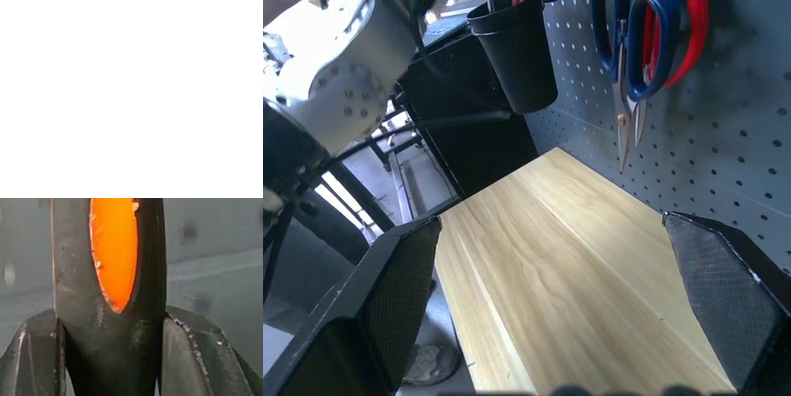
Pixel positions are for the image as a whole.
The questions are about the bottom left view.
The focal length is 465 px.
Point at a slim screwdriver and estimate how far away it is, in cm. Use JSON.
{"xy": [104, 237], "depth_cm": 8.7}
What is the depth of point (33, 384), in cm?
7.1
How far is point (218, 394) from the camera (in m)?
0.068
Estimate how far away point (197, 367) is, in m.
0.073
